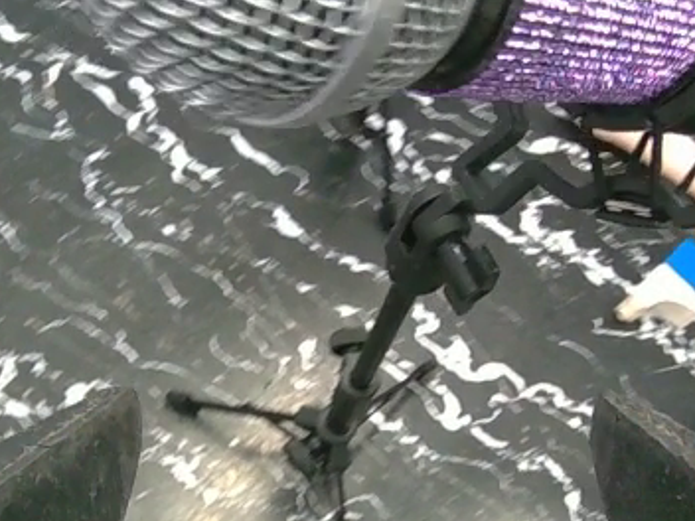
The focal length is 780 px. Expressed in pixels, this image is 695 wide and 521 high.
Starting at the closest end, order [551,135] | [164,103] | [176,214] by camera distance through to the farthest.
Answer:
[176,214], [164,103], [551,135]

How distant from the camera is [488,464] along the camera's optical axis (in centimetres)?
51.8

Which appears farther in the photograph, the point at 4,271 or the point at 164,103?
the point at 164,103

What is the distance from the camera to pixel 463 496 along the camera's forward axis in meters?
0.50

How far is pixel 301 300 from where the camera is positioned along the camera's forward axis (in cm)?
55.3

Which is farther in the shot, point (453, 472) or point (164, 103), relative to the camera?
point (164, 103)

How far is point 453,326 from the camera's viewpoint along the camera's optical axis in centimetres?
56.5

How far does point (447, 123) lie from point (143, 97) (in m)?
0.25

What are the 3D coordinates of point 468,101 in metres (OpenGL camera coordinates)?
(0.105, 0.136, -0.674)

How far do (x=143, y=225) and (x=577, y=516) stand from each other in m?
0.36

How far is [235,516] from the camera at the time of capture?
47.3cm

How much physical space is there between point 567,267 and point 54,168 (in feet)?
1.29

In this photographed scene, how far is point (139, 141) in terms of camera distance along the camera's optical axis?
59.4cm

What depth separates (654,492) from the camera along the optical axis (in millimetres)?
114

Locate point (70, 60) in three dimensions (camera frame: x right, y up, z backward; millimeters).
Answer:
(-215, 155, -618)

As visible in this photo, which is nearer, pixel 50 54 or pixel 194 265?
pixel 194 265

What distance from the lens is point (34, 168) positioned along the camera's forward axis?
566 mm

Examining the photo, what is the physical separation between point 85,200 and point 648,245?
441mm

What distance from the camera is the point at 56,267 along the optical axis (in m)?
0.53

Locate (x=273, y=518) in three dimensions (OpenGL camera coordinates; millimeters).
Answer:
(-46, -161, -476)

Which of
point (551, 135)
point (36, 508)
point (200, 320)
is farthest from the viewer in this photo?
point (551, 135)

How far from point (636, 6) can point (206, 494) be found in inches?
15.98

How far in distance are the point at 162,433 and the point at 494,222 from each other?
0.992 feet
